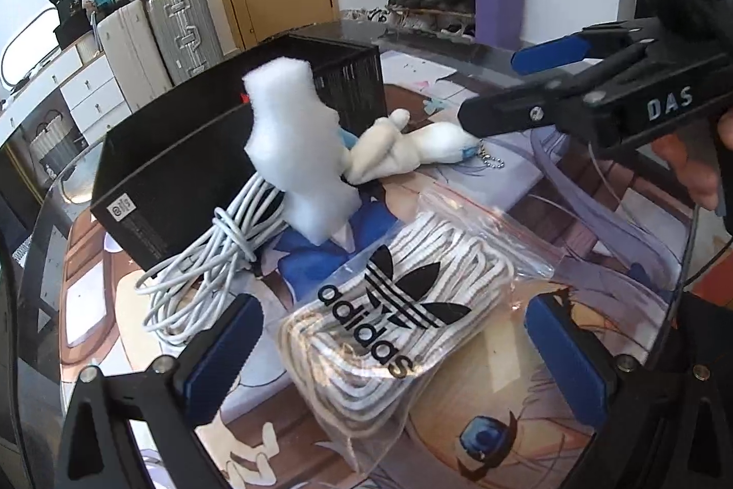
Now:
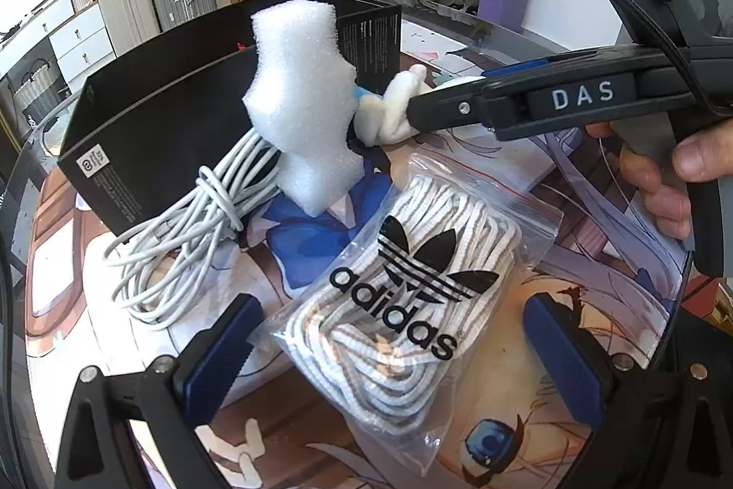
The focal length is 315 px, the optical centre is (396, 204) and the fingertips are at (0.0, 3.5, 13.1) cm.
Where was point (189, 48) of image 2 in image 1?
[196, 101]
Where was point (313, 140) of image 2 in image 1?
[308, 179]
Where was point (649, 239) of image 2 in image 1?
[643, 233]
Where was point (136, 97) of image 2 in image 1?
[156, 151]
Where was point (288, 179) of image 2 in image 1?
[292, 214]
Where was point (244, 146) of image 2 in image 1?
[250, 188]
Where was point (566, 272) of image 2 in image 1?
[554, 275]
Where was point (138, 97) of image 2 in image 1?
[158, 150]
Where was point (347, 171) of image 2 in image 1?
[344, 203]
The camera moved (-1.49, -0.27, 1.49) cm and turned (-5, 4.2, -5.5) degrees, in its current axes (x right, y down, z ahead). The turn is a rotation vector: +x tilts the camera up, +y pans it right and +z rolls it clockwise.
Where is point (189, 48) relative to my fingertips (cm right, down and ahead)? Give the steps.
Same point in image 1: (196, 101)
Lens distortion: too large to triangulate
Estimated depth ≈ 15.9 cm
Right of the camera ≈ -14.0 cm
Down from the camera ≈ -10.5 cm
Offset = (right, down, depth) - fingertips = (-14.0, -10.5, 15.9) - (0.0, 3.5, 13.1) = (-14.0, -14.0, 2.8) cm
Between the fingers? no
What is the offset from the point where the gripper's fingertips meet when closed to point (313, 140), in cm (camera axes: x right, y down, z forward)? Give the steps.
Same point in image 1: (308, 179)
Lens distortion: small
Without the rotation = (308, 179) rotated by (5, -4.2, 5.5) degrees = (286, 140)
Disparity in x = 286 - 313 = -27 px
Pixels from centre = 286 - 396 = -110 px
Depth = (focal length · move right - pixels from centre · move ahead) / disparity = (315 · (-1.49) - (-110) · 1.49) / (-27) = (-469.35 - (-163.9)) / (-27) = -305.45 / (-27) = 11.3 cm
Right of the camera ≈ -3.1 cm
Down from the camera ≈ -2.4 cm
Offset = (right, down, depth) - fingertips = (-3.1, -2.4, 11.3) - (0.0, 3.5, 13.1) = (-3.1, -5.9, -1.8) cm
Between the fingers? no
